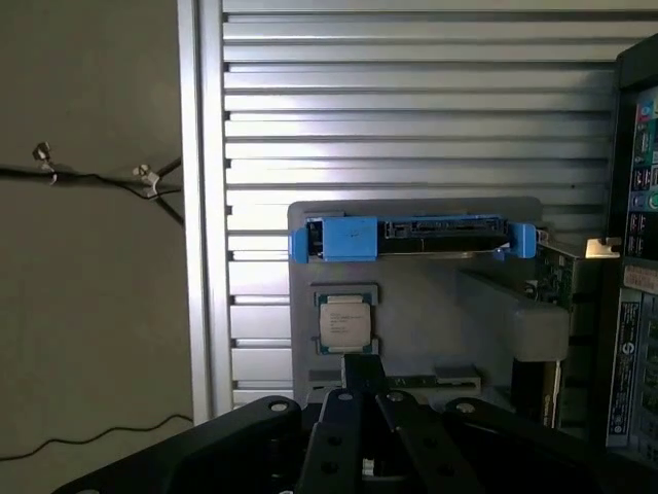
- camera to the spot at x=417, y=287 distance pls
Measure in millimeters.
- 343 mm
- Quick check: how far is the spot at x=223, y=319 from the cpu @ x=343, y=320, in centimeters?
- 10.6 cm
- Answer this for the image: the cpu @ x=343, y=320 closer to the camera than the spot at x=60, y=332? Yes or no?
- yes
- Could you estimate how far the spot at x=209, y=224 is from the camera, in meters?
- 0.346 m
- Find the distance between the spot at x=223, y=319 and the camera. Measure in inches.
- 13.8 in
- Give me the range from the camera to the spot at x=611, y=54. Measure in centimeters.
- 32.5 cm
